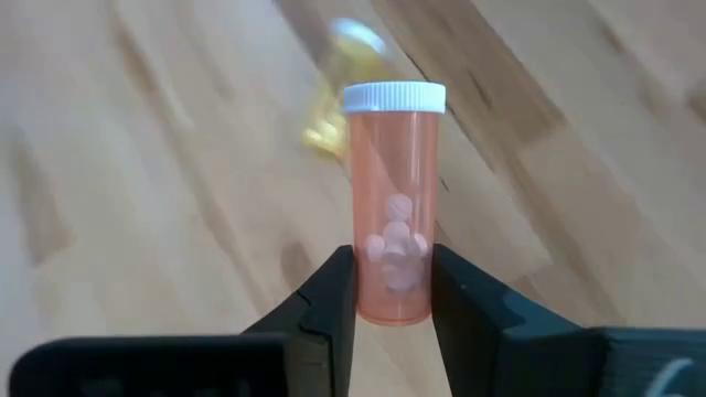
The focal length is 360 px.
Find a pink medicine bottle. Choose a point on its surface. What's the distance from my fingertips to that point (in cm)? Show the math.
Where the fingertips would meet: at (394, 259), depth ≈ 10.9 cm
Pink medicine bottle: at (393, 109), depth ≈ 8.8 cm
Forward = object depth - fingertip depth = 8.8 - 10.9 = -2.1 cm
Right of the fingertips ≈ -0.2 cm
Down from the fingertips ≈ -4.0 cm
Straight-line distance = √(forward² + right² + down²) = √((-2.1)² + (-0.2)² + (-4.0)²) = 4.5 cm
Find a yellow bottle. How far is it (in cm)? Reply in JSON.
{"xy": [356, 64], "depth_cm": 18.3}
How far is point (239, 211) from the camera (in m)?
0.196
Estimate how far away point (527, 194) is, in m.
0.170
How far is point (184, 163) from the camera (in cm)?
20.7
